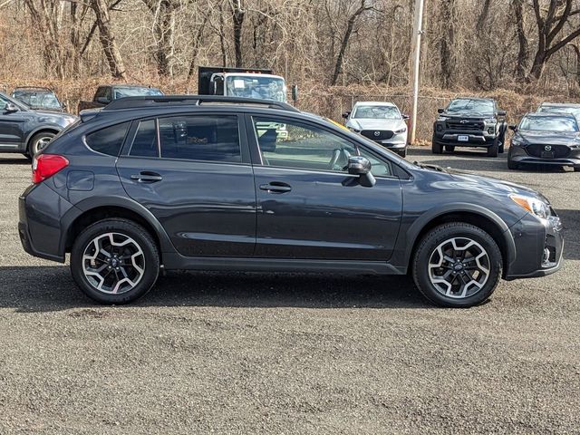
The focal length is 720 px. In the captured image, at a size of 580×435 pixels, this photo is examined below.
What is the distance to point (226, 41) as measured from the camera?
110ft

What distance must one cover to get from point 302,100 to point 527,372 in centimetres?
2718

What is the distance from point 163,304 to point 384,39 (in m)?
36.5

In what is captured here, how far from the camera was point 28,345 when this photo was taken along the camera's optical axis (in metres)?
5.06

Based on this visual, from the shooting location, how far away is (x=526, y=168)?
19250 millimetres

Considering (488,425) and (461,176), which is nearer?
(488,425)

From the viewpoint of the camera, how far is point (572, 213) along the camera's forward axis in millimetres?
11672

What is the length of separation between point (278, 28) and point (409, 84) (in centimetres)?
777

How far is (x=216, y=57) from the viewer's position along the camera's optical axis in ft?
118

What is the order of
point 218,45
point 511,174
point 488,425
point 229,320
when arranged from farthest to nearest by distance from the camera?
point 218,45 > point 511,174 > point 229,320 > point 488,425

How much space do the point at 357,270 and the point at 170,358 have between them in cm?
189

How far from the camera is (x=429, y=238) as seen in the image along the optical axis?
6.01m

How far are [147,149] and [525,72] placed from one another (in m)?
34.9

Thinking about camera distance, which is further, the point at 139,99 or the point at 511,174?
the point at 511,174

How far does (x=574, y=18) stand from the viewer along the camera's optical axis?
42.1 metres

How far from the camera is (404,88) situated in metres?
33.8

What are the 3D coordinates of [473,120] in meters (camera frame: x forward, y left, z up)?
(22.52, -5.76, 3.03)

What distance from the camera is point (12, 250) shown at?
8055mm

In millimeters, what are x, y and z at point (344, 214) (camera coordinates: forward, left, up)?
(5941, -454, 26)

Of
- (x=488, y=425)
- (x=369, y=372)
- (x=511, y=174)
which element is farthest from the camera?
(x=511, y=174)

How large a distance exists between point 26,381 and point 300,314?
7.40 ft

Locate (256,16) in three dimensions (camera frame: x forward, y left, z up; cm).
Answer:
(3444, 159, 964)

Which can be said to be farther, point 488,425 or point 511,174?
point 511,174
